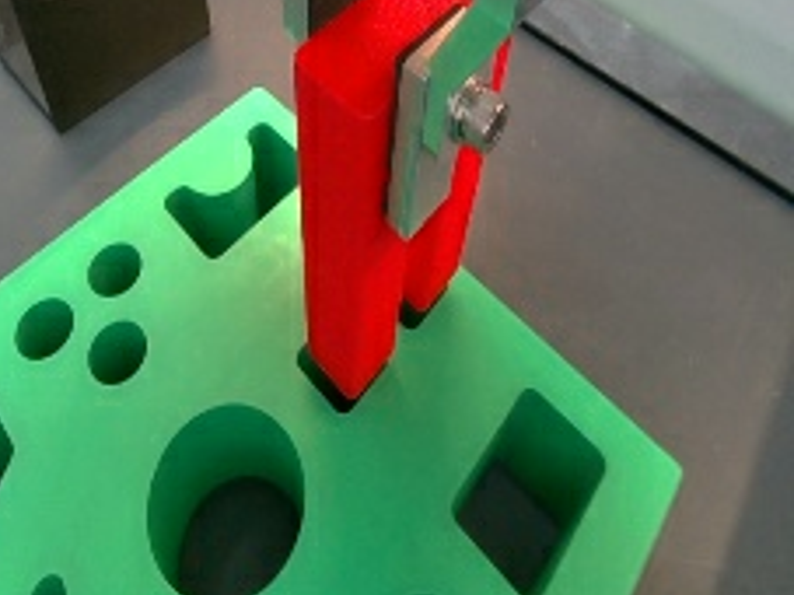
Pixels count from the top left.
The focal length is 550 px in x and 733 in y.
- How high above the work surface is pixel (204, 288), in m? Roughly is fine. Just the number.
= 0.05
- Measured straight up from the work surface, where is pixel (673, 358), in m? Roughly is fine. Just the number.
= 0.00
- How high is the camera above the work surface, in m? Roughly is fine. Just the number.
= 0.23
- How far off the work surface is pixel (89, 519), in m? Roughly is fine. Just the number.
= 0.05
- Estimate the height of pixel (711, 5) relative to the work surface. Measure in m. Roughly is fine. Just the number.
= 0.20
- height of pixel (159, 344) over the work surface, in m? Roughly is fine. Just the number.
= 0.05
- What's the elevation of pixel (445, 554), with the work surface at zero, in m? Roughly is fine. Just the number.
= 0.05
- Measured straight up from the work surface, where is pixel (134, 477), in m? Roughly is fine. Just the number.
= 0.05
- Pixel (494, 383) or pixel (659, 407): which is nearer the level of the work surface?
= pixel (659, 407)
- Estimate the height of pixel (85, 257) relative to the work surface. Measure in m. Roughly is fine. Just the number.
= 0.05
